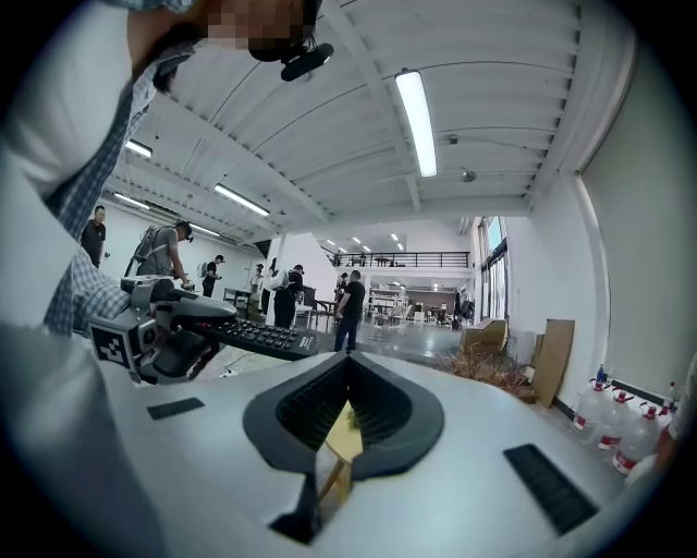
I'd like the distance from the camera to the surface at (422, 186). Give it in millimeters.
Around 2255 millimeters.
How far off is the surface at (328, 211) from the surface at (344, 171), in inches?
Around 52 inches.
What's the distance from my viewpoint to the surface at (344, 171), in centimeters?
Around 221 centimeters.
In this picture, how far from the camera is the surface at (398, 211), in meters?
Around 2.80 meters.
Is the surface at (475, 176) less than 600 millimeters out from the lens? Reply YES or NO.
NO.
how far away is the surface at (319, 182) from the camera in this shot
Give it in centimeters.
Around 251 centimeters.
